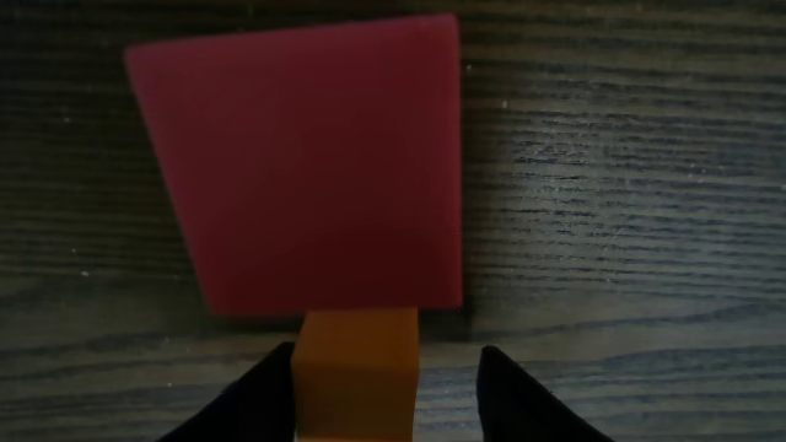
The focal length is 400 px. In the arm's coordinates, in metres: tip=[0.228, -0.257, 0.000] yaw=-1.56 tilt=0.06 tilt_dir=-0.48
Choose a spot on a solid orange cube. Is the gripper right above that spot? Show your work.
Solid orange cube: pixel (356, 357)
Going straight down, the gripper lands at: (385, 369)
Gap right in the image ≈ -0.006 m
Gap up in the image ≈ 0.013 m
Image right, in the arm's axes = (cos(yaw), sin(yaw)) = (cos(-1.56), sin(-1.56)) = (0.011, -1.000)
Image up, in the arm's axes = (-sin(yaw), cos(yaw)) = (1.000, 0.011)
Move = gap right × image right + gap up × image up = -0.006 × (0.011, -1.000) + 0.013 × (1.000, 0.011) = (0.013, 0.006) m
Target = tip + move = (0.228, -0.257) + (0.013, 0.006) = (0.241, -0.251) m
Distance to move = √(0.013² + 0.006²) = 0.014 m
Lined up (within 0.02 m)? 0.014 < 0.02, so yes
